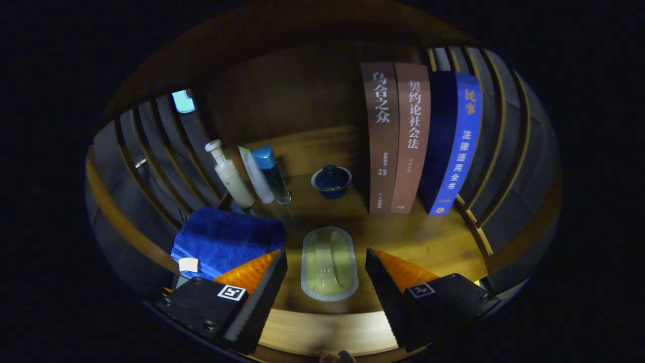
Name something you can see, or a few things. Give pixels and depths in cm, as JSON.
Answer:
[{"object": "brown wooden back wall", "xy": [293, 96], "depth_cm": 27.5}, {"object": "blue book", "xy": [454, 141], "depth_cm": 14.8}, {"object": "small dark blue lidded cup", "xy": [331, 181], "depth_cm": 29.4}, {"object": "pale oval dish", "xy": [330, 264], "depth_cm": 17.1}, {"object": "folded blue towel", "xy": [227, 239], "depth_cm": 19.9}, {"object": "white pump bottle", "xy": [231, 175], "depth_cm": 28.6}]

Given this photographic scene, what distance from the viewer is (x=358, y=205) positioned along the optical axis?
0.989 feet

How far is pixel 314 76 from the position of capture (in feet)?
0.802

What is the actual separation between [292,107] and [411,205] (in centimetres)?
31.0

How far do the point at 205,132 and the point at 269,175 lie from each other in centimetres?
22.4

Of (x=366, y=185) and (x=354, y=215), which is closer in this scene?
(x=354, y=215)

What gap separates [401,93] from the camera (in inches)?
5.32

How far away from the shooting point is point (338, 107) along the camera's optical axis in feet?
0.954

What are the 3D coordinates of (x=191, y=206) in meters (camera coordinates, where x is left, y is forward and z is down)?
(0.272, 0.248, 0.042)

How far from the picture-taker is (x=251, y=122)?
0.317 metres

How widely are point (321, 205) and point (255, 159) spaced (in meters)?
0.157

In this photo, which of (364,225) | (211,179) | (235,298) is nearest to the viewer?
(235,298)

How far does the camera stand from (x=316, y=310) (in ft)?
0.509

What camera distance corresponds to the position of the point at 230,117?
0.996 feet

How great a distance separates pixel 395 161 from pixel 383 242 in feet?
0.455

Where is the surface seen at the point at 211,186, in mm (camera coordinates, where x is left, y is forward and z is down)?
(268, 321, -4)

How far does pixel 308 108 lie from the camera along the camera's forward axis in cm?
29.4

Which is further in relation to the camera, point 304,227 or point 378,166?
point 304,227
